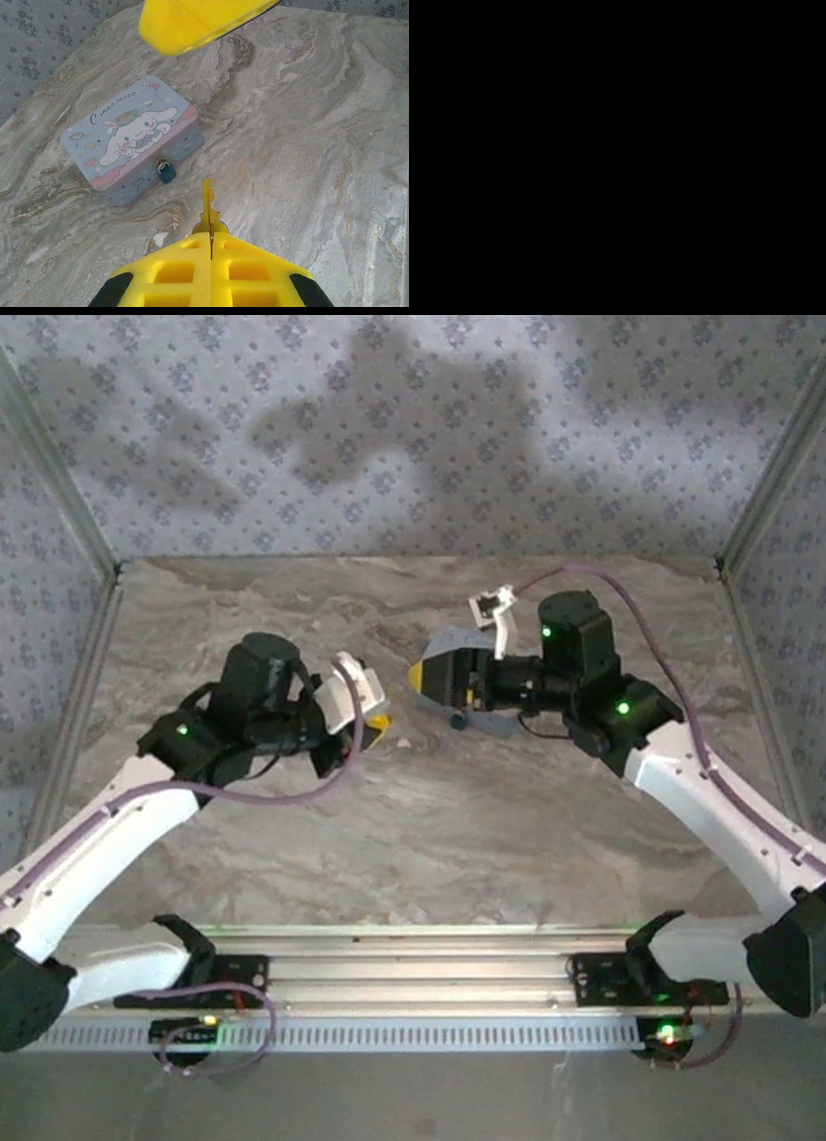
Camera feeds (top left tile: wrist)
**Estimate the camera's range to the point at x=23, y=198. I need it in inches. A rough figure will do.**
The distance between the lens and the point at x=23, y=198 is 16 inches.

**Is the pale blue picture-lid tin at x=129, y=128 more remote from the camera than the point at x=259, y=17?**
no

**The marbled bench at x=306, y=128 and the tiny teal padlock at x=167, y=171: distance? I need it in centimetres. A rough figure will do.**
The tiny teal padlock at x=167, y=171 lies at a distance from the marbled bench at x=306, y=128 of about 24 centimetres.

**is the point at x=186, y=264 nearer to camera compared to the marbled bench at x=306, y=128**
yes

